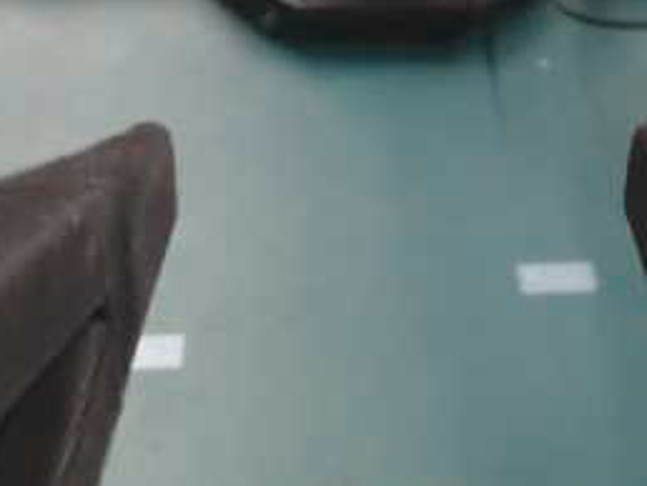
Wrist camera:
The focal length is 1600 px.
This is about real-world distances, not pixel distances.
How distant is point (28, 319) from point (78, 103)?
62.2 centimeters

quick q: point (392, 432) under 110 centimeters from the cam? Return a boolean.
true

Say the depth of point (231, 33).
78.0 centimeters

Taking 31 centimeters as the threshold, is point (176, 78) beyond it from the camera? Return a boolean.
true

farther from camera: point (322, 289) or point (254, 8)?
point (254, 8)

